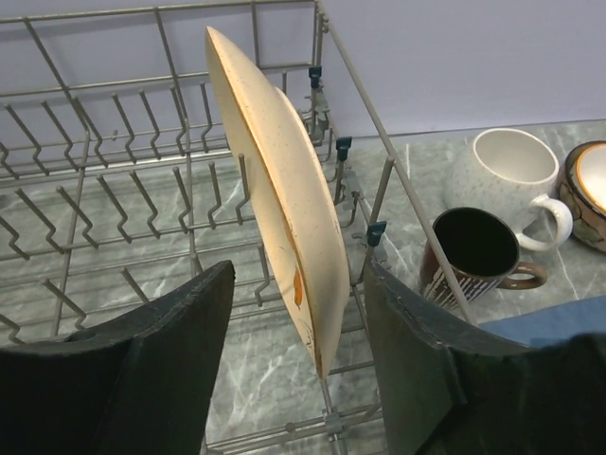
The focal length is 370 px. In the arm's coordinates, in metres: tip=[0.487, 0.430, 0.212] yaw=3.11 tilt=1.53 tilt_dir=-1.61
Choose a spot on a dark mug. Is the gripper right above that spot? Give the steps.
Dark mug: pixel (480, 246)
Where the gripper would land: (296, 272)
Offset right in the picture ≈ 0.146 m
Offset up in the picture ≈ 0.101 m
Picture right, in the arm's axes = (cos(yaw), sin(yaw)) = (cos(3.11), sin(3.11)) = (-1.000, 0.032)
Picture up, in the arm's axes = (-sin(yaw), cos(yaw)) = (-0.032, -1.000)
Move = offset right * picture right + offset up * picture up = 0.146 * (-1.000, 0.032) + 0.101 * (-0.032, -1.000) = (-0.149, -0.096) m
New position = tip + move = (0.487, 0.430) + (-0.149, -0.096) = (0.338, 0.334) m
Distance to move = sqrt((-0.149)^2 + (-0.096)^2) = 0.177 m
Lined up (within 0.02 m)? 0.177 >= 0.02, so no
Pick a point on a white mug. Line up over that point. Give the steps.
White mug: pixel (523, 165)
Where the gripper would land: (296, 272)
Offset right in the picture ≈ 0.216 m
Offset up in the picture ≈ 0.199 m
Picture right, in the arm's axes = (cos(yaw), sin(yaw)) = (cos(3.11), sin(3.11)) = (-1.000, 0.032)
Picture up, in the arm's axes = (-sin(yaw), cos(yaw)) = (-0.032, -1.000)
Move = offset right * picture right + offset up * picture up = 0.216 * (-1.000, 0.032) + 0.199 * (-0.032, -1.000) = (-0.222, -0.192) m
New position = tip + move = (0.487, 0.430) + (-0.222, -0.192) = (0.265, 0.238) m
Distance to move = sqrt((-0.222)^2 + (-0.192)^2) = 0.294 m
Lined up to begin with (within 0.02 m)? 0.294 >= 0.02, so no
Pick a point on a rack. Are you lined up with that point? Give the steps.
Rack: pixel (82, 180)
Where the gripper would land: (296, 272)
Offset right in the picture ≈ -0.249 m
Offset up in the picture ≈ 0.209 m
Picture right, in the arm's axes = (cos(yaw), sin(yaw)) = (cos(3.11), sin(3.11)) = (-1.000, 0.032)
Picture up, in the arm's axes = (-sin(yaw), cos(yaw)) = (-0.032, -1.000)
Move = offset right * picture right + offset up * picture up = -0.249 * (-1.000, 0.032) + 0.209 * (-0.032, -1.000) = (0.242, -0.217) m
New position = tip + move = (0.487, 0.430) + (0.242, -0.217) = (0.729, 0.213) m
Distance to move = sqrt(0.242^2 + (-0.217)^2) = 0.325 m
Lined up (within 0.02 m)? 0.325 >= 0.02, so no
